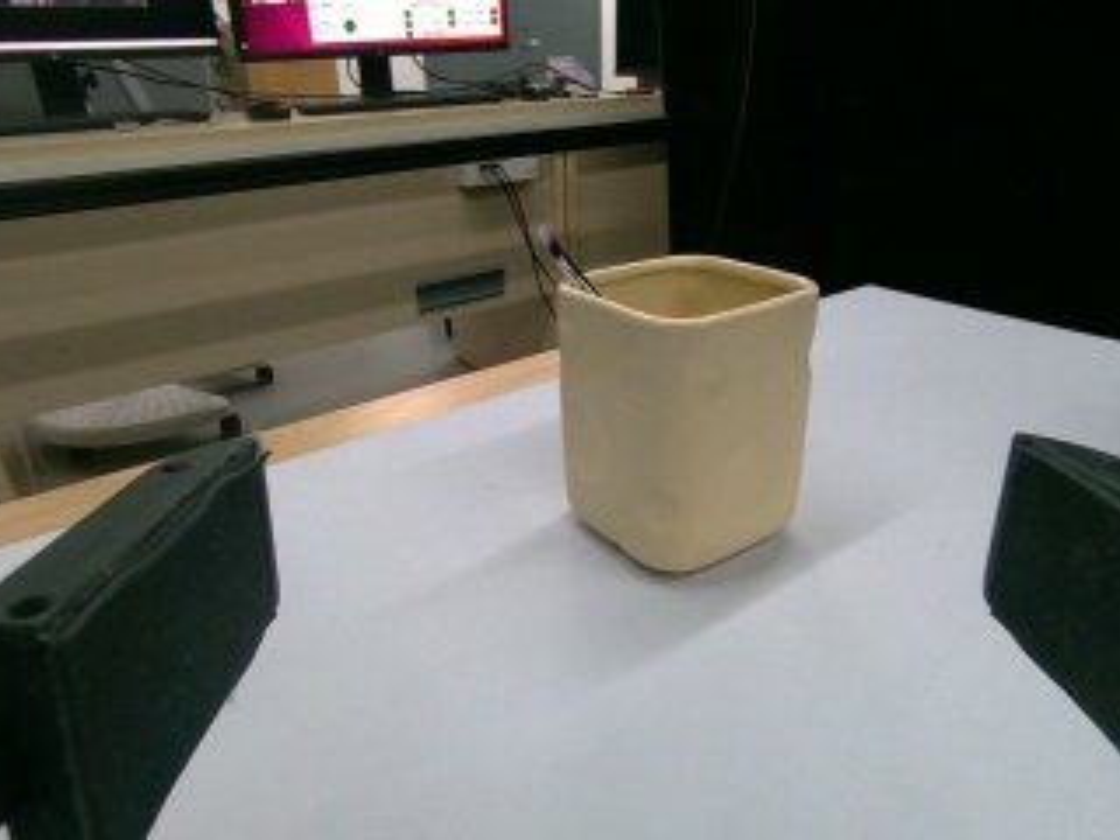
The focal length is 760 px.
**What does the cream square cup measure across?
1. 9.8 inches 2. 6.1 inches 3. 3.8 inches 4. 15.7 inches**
3

